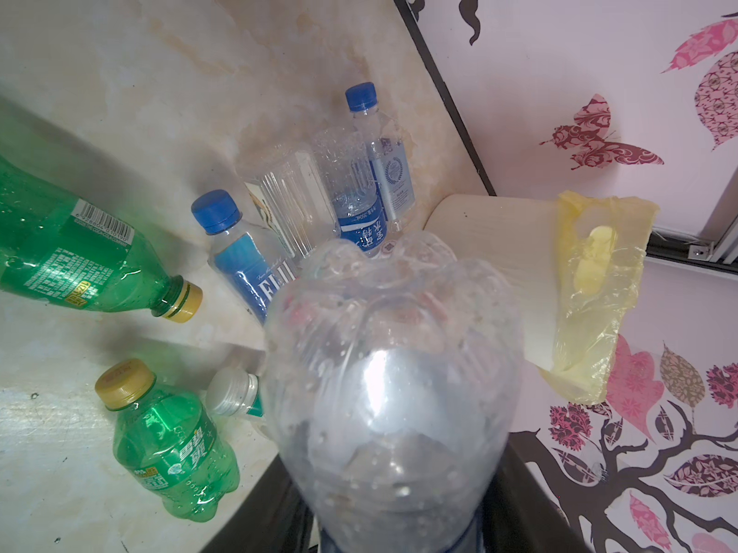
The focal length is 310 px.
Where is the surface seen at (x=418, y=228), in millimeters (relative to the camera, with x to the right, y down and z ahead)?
(86, -78, 520)

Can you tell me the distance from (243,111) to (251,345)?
22.1 centimetres

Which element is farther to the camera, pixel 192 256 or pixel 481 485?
pixel 192 256

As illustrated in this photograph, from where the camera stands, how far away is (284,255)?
0.29 metres

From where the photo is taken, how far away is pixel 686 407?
21.11 inches

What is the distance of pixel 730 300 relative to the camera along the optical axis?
0.54 meters

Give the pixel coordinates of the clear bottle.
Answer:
[390, 383]

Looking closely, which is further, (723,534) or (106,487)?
(723,534)

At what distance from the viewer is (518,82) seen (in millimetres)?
451

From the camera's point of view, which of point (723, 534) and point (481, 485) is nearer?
point (481, 485)

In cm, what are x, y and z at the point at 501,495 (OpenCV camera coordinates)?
(3.1, 4.7, 7.1)

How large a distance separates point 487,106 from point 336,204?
0.37m

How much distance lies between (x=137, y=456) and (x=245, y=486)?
19.1 centimetres

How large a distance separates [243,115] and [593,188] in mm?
662

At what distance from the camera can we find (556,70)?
0.41 metres

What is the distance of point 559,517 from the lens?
0.06 meters

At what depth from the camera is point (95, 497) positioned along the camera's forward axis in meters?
0.29

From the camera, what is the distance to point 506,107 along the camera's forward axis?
0.50 metres
